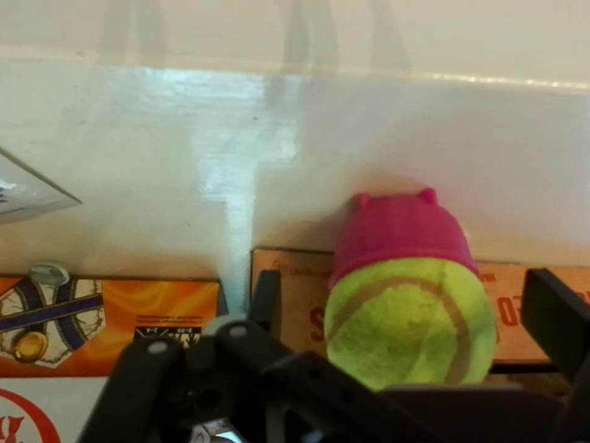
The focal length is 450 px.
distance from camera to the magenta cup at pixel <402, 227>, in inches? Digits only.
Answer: 6.3
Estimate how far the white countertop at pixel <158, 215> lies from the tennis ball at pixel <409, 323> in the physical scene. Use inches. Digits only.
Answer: 4.5
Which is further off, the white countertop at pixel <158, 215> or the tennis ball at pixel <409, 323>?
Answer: white countertop
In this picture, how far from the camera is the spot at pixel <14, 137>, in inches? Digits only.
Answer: 6.0
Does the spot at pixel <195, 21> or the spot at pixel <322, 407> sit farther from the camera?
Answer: spot at pixel <195, 21>
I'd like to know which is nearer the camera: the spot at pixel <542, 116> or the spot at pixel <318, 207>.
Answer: spot at pixel <542, 116>
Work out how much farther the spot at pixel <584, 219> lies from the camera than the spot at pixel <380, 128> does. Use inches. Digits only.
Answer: 2.0
